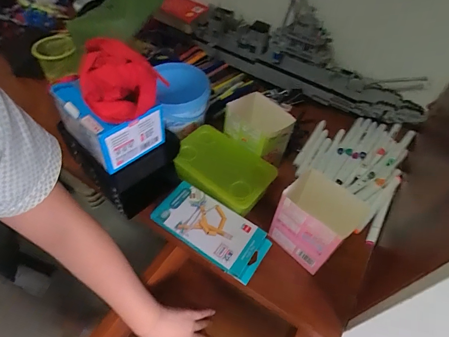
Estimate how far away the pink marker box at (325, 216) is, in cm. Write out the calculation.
Edges: (342, 186), (284, 250)
Physical size parallel to the image plane ≈ 12.8 cm
Size in the image = √((342 − 284)² + (250 − 186)²) = 86 px
Focal length ≈ 300 px
Depth = focal length × physical size / size in the image = 300 × 12.8 / 86 = 44.7 cm
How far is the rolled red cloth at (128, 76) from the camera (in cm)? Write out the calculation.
Edges: (86, 42), (151, 108)
Physical size parallel to the image plane ≈ 12.5 cm
Size in the image = √((151 − 86)² + (108 − 42)²) = 93 px
Depth = focal length × physical size / size in the image = 300 × 12.5 / 93 = 40.3 cm
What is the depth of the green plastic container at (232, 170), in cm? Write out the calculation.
Edges: (180, 142), (264, 193)
Physical size parallel to the image plane ≈ 16.8 cm
Size in the image = √((264 − 180)² + (193 − 142)²) = 98 px
Depth = focal length × physical size / size in the image = 300 × 16.8 / 98 = 51.4 cm
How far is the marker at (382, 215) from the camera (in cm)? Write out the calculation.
Edges: (396, 177), (369, 244)
Physical size parallel to the image plane ≈ 13.3 cm
Size in the image = √((396 − 369)² + (244 − 177)²) = 72 px
Depth = focal length × physical size / size in the image = 300 × 13.3 / 72 = 55.4 cm
